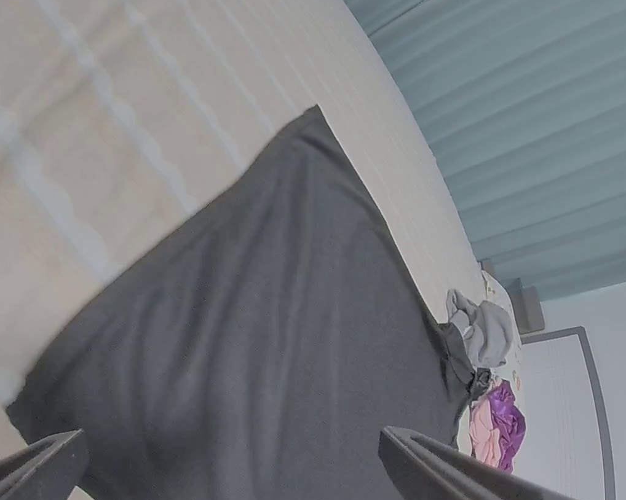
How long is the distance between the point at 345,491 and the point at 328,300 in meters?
0.18

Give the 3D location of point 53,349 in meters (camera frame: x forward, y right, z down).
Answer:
(0.108, -0.114, 0.044)

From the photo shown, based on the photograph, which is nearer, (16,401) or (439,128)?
(16,401)

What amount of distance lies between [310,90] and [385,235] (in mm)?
229

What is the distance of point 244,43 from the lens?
0.34 m

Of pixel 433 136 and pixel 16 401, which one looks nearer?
pixel 16 401

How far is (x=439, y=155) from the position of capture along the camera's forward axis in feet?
5.28

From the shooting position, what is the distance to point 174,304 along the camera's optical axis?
16.8 cm

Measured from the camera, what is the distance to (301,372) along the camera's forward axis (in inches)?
9.56

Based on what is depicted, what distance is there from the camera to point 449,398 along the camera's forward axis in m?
0.54

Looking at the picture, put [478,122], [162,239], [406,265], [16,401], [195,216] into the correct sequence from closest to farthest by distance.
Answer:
[16,401] → [162,239] → [195,216] → [406,265] → [478,122]

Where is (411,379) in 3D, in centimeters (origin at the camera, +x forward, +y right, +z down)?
(42.2, 14.2, 17.4)

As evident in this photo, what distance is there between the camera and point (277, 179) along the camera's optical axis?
0.958 ft

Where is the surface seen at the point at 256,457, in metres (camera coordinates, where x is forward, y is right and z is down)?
(0.181, -0.032, 0.136)

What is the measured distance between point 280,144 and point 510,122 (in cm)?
154.8

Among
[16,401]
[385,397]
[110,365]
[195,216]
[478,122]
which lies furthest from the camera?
[478,122]

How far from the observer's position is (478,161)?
5.104 ft

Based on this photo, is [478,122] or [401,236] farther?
[478,122]

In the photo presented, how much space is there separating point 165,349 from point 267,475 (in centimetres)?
11.6

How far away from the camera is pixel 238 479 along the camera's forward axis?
16.4 cm

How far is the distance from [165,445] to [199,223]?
0.14 meters

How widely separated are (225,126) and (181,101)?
46 millimetres

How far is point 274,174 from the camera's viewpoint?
29.1cm
